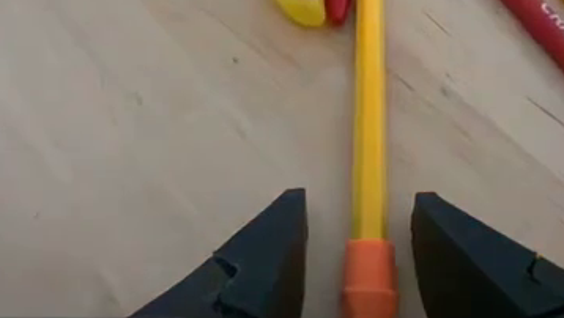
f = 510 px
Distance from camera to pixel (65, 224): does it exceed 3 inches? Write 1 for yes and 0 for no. 1
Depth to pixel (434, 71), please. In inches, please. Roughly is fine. About 5 inches.
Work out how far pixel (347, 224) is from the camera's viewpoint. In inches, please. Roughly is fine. The depth is 4 inches.
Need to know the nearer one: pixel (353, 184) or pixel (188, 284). Closer: pixel (188, 284)
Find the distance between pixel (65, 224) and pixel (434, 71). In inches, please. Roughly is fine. Around 4 inches, point to point.
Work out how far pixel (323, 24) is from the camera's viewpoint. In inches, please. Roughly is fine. The depth is 5 inches.
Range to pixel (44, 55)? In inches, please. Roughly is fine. It's roughly 5 inches from the lens.
